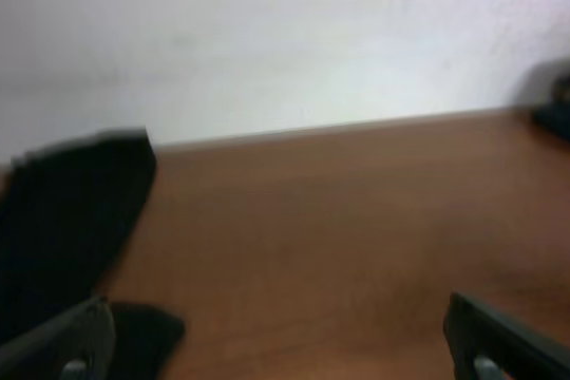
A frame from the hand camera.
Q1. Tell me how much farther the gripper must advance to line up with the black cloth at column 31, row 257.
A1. Approx. 24.5 cm.

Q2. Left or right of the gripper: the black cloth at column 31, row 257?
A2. Pretty sure it's left.

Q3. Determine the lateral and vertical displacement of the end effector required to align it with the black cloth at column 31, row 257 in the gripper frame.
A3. It's 28.9 cm to the left and 16.8 cm down in the gripper's frame.

